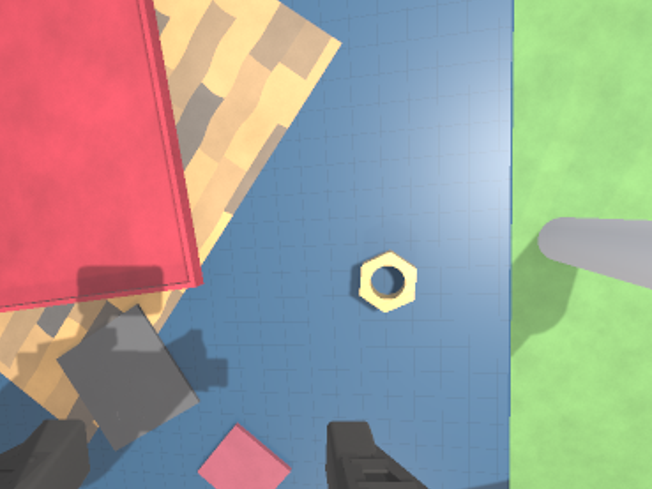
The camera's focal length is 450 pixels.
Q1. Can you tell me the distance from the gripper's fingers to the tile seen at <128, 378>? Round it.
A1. 0.34 m

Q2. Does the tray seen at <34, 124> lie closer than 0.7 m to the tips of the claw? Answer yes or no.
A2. Yes

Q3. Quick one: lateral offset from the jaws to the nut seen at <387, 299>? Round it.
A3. 0.09 m right

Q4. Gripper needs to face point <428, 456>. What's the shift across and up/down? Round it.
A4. 0.13 m right / 0.17 m down

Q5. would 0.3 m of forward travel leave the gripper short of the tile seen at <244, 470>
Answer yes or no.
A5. No

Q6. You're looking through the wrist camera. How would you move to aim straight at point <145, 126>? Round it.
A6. 0.10 m left / 0.08 m up

